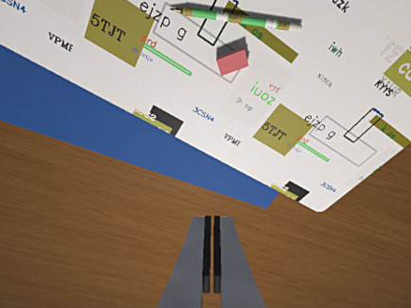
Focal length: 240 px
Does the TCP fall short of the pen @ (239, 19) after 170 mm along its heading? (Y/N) Y
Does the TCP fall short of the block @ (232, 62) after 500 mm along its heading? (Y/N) N
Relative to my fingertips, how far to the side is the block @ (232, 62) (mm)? Right by 21 mm
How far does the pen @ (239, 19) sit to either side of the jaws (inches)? Right by 1.0 in
